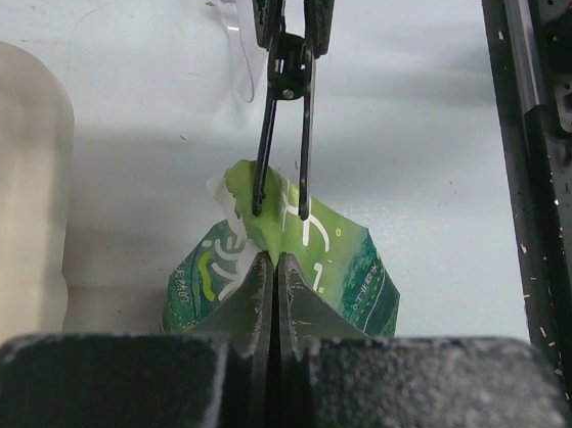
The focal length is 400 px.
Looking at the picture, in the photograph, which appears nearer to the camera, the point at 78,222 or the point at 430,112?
the point at 78,222

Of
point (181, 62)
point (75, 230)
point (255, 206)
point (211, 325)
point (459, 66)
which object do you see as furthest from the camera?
point (459, 66)

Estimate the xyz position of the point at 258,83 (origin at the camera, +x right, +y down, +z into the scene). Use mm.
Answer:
(-25, -118, 357)

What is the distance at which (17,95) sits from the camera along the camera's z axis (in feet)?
0.69

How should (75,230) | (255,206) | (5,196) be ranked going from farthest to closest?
1. (75,230)
2. (5,196)
3. (255,206)

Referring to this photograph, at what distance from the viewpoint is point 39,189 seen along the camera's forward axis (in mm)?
202

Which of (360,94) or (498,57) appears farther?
(498,57)

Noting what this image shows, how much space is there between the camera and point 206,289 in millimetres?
193

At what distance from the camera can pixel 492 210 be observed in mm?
353

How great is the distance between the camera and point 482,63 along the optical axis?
0.39 meters

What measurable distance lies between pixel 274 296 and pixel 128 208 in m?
0.25

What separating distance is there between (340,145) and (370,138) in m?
0.03

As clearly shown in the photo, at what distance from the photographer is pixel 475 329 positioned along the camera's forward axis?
32.4 centimetres

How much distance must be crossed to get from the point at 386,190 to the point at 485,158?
0.10m

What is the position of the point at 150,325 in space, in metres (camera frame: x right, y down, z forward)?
(-0.101, 0.083, 0.297)

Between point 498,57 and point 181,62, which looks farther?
point 498,57

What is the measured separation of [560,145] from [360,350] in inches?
16.95

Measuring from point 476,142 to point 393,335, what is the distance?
8.61 inches

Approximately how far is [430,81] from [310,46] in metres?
0.28

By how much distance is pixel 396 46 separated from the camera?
385 mm

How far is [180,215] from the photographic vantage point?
32.0 centimetres

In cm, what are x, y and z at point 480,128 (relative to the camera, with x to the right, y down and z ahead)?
(18.2, -8.1, 37.3)

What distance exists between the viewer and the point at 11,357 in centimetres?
3.3
